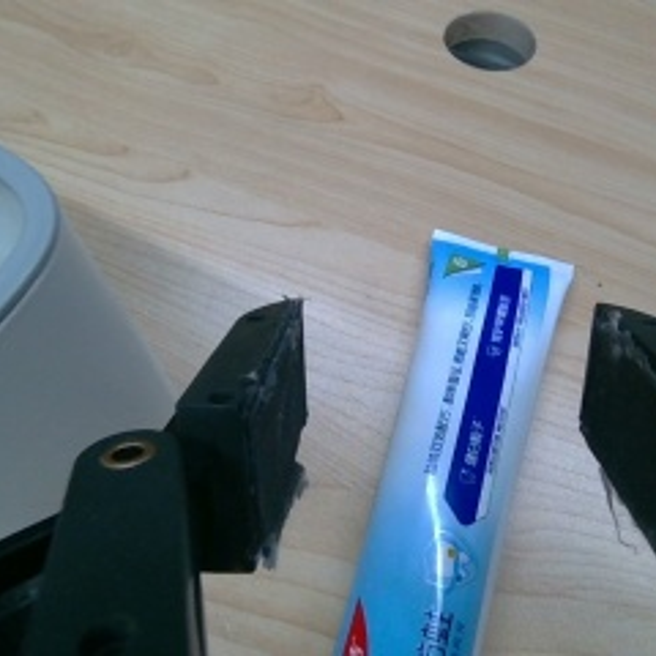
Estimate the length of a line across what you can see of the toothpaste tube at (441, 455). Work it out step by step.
Actual span ≈ 3.9 cm
Opposite edges: (392, 444), (514, 473)
Span in the image = sqrt((514 - 392)^2 + (473 - 444)^2) = 125 px
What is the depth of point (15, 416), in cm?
11.7
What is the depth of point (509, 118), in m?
0.289
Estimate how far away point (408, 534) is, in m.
0.165
